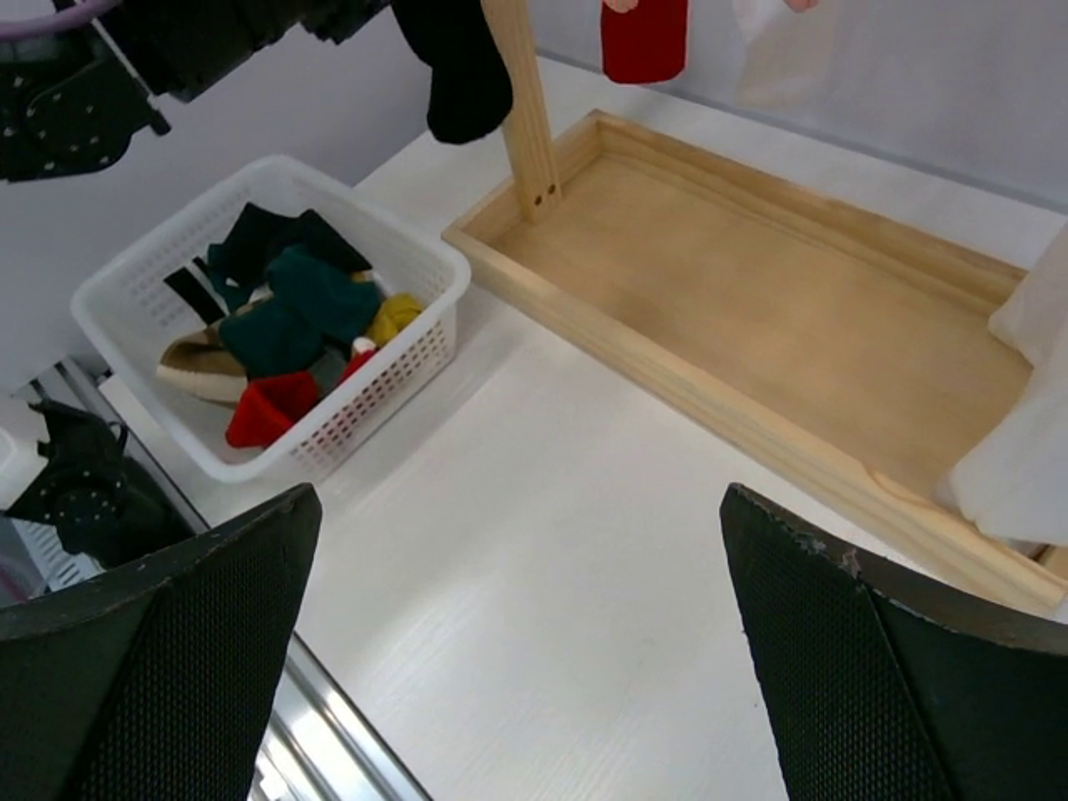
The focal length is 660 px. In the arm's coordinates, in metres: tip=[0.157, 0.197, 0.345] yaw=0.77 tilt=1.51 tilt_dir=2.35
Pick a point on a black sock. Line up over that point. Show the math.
Black sock: at (446, 32)
Where the gripper would land: (621, 743)
Offset right in the image ≈ -0.063 m
Offset up in the image ≈ 0.377 m
Image right, in the arm's axes = (cos(yaw), sin(yaw)) = (cos(0.77), sin(0.77)) = (0.718, 0.696)
Image up, in the arm's axes = (-sin(yaw), cos(yaw)) = (-0.696, 0.718)
Move = offset right * image right + offset up * image up = -0.063 * (0.718, 0.696) + 0.377 * (-0.696, 0.718) = (-0.308, 0.227) m
Target = tip + move = (0.157, 0.197) + (-0.308, 0.227) = (-0.151, 0.424) m
Distance to move = sqrt((-0.308)^2 + 0.227^2) = 0.383 m
Already lined up (within 0.02 m)? 0.383 >= 0.02, so no
